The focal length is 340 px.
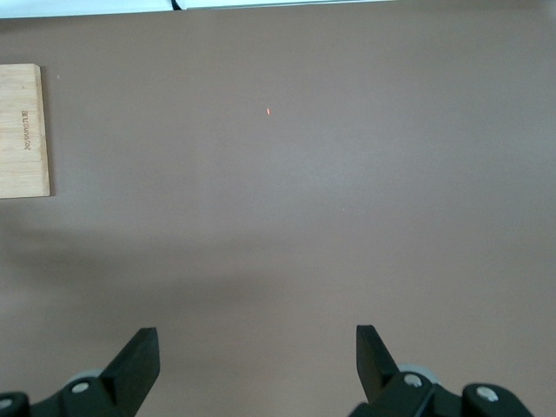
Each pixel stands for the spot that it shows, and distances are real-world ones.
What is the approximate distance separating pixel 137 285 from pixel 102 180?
0.207 metres

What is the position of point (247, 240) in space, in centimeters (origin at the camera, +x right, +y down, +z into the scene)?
(-6.2, 5.7, 63.0)

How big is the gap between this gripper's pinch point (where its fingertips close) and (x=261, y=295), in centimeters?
48.2

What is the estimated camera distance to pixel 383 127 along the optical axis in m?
0.625

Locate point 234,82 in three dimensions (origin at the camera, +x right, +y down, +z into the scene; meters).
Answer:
(-0.083, -0.234, 0.618)

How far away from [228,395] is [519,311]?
23.02 inches

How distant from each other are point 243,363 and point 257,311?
10.5 centimetres

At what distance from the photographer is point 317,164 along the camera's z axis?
2.054ft

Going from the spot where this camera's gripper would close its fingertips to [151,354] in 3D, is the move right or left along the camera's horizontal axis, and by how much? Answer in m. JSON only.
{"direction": "left", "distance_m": 0.044}

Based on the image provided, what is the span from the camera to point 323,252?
63.2 cm

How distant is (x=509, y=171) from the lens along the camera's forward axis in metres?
0.631

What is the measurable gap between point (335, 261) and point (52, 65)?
0.637 meters

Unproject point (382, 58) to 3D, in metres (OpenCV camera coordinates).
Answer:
(0.190, -0.281, 0.620)

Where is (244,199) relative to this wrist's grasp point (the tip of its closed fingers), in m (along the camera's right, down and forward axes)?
(-0.055, -0.079, 0.463)

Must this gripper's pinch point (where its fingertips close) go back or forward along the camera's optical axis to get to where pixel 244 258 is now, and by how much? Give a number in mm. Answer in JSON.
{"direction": "forward", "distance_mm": 467}

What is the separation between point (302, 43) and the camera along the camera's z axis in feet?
2.025

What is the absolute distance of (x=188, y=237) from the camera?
0.628 metres

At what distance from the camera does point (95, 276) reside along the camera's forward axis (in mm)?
628

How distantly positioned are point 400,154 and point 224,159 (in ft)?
1.079

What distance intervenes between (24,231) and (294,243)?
506 millimetres

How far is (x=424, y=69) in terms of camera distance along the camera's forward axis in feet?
2.039

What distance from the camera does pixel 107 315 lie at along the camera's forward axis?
0.631 m
